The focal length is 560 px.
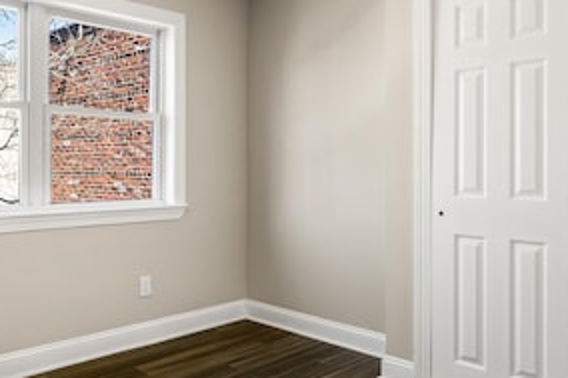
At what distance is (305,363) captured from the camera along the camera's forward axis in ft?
11.4

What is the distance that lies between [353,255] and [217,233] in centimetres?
103

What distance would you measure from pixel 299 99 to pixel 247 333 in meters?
1.71

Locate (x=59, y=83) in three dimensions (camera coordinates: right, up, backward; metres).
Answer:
(-1.40, 0.66, -3.29)

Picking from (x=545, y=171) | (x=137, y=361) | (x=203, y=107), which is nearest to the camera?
(x=545, y=171)

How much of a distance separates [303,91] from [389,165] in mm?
1083

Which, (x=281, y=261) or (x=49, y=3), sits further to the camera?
(x=281, y=261)

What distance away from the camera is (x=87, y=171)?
3.48 metres

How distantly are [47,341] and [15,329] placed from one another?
8.7 inches

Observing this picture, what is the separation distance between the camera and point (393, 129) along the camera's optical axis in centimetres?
320

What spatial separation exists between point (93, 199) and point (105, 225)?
195 millimetres

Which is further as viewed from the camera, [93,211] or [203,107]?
[203,107]

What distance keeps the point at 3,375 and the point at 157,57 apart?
227 centimetres

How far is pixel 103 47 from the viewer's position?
3.54 metres

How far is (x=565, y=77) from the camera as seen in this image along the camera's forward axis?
2645 mm

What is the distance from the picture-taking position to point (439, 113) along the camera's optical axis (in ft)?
9.95

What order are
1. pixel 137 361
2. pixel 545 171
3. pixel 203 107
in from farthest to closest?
pixel 203 107 → pixel 137 361 → pixel 545 171

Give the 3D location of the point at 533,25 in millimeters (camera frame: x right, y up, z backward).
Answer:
(1129, 767, -2738)

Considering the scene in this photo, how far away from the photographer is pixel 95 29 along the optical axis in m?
3.49

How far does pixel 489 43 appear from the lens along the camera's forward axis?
2868mm

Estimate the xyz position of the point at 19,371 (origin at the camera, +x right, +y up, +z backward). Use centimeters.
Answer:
(-149, -102, -302)

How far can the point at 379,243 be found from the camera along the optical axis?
145 inches

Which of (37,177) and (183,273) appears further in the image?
(183,273)
